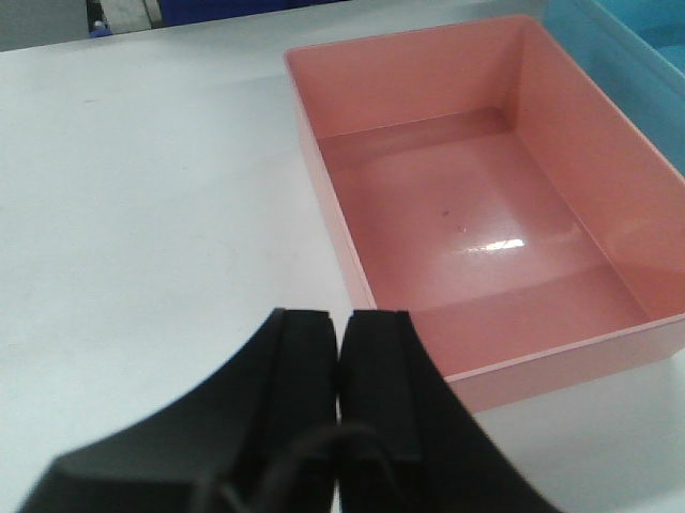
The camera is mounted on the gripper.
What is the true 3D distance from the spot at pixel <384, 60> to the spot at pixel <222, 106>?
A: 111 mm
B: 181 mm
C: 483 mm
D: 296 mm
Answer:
B
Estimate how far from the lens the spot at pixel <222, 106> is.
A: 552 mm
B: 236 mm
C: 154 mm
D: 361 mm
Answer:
A
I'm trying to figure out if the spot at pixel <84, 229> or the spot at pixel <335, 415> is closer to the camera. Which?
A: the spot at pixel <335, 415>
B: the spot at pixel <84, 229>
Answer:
A
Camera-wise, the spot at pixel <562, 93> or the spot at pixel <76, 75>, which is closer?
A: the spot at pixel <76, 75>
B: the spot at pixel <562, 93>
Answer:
B
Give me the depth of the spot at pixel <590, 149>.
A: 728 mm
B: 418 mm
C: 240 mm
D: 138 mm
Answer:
B
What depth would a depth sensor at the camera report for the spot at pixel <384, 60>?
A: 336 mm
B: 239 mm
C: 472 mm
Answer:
C
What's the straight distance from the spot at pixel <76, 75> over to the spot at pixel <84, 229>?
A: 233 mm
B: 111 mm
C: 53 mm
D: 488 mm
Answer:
A
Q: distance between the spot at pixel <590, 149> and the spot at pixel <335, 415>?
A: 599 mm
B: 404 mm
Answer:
B
